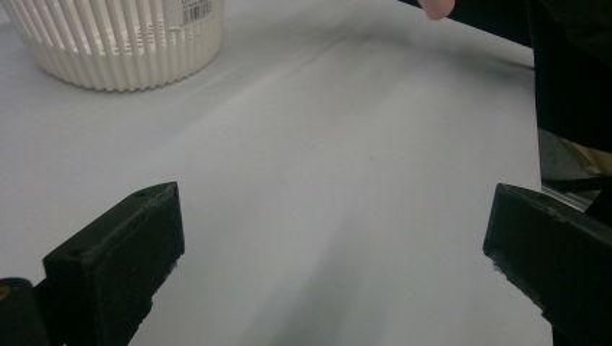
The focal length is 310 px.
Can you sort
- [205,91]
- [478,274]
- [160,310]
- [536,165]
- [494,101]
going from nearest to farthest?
1. [160,310]
2. [478,274]
3. [205,91]
4. [536,165]
5. [494,101]

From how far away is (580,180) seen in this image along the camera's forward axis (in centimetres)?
103.3

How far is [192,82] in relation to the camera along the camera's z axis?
0.258 meters

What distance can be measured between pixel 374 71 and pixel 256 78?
13.1cm

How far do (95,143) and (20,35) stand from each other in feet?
0.311

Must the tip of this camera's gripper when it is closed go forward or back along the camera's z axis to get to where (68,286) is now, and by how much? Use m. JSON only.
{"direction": "back", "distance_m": 0.060}

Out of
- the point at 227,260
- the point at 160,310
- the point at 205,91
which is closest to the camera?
the point at 160,310

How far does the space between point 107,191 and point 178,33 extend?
0.120 metres

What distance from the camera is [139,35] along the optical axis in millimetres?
205

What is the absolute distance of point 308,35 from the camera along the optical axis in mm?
361

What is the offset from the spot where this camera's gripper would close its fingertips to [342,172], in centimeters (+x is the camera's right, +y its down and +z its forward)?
(1.6, -0.8, 10.8)

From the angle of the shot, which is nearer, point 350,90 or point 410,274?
point 410,274

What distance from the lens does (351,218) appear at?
19.6cm

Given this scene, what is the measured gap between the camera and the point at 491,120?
311mm

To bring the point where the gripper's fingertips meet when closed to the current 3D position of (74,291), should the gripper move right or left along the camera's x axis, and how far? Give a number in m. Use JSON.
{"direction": "left", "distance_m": 0.050}

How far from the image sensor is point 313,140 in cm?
23.9

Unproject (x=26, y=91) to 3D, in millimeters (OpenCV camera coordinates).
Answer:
(-193, -57, 215)

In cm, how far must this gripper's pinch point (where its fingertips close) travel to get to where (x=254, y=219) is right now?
8.2

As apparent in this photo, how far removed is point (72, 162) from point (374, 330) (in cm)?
19.4

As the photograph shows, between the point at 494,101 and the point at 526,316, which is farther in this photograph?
the point at 494,101

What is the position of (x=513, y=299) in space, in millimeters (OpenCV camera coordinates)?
(120, 73, 179)

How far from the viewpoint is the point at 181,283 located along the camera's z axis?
150 mm

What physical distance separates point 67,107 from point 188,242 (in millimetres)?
138

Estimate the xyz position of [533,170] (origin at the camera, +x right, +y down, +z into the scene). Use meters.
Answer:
(0.195, -0.002, 0.267)

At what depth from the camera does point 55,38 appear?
0.196 metres

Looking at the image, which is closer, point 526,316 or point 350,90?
point 526,316

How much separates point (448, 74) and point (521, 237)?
1.090 feet
